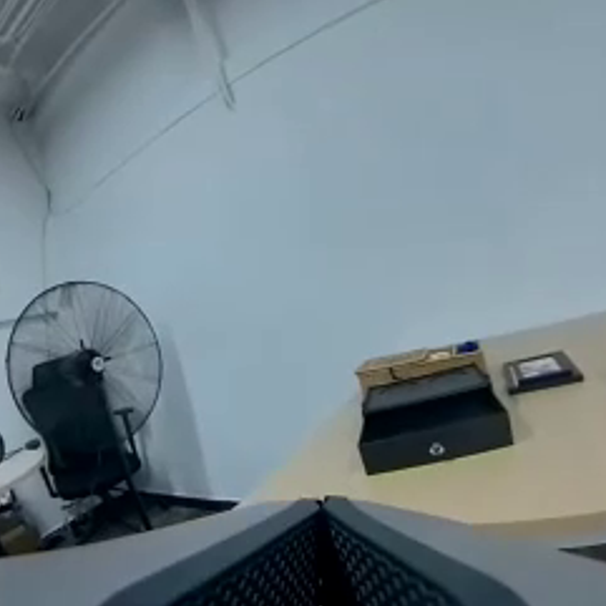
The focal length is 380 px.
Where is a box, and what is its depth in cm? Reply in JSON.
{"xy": [453, 421], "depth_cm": 54.3}
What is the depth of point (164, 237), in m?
1.89
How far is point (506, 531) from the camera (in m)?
0.37
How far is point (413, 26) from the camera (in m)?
1.20
